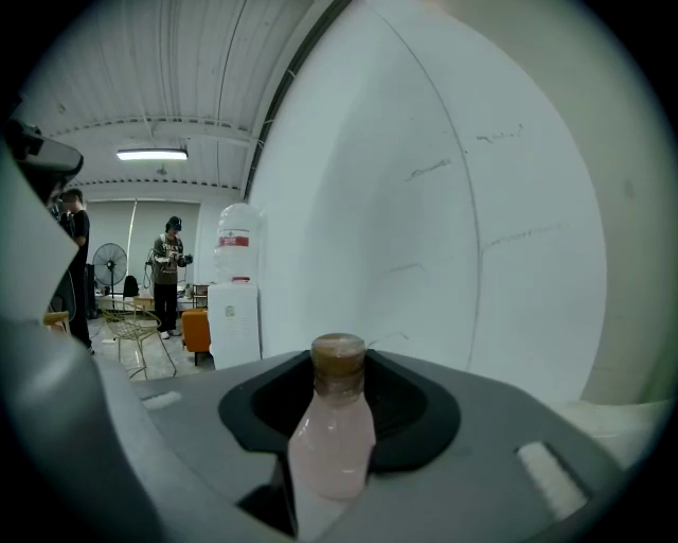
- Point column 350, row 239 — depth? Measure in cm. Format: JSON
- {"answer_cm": 23.6}
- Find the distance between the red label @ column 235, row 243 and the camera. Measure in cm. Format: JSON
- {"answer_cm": 78.1}
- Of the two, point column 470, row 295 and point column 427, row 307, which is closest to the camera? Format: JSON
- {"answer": "point column 470, row 295"}
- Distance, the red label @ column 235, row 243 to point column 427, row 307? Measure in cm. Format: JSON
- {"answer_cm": 94.8}
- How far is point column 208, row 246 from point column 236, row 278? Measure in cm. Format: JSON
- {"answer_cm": 289.2}
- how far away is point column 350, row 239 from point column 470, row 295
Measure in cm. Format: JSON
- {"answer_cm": 17.1}
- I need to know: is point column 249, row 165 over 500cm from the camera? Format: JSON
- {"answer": false}
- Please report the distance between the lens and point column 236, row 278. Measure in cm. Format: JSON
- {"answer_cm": 79.8}
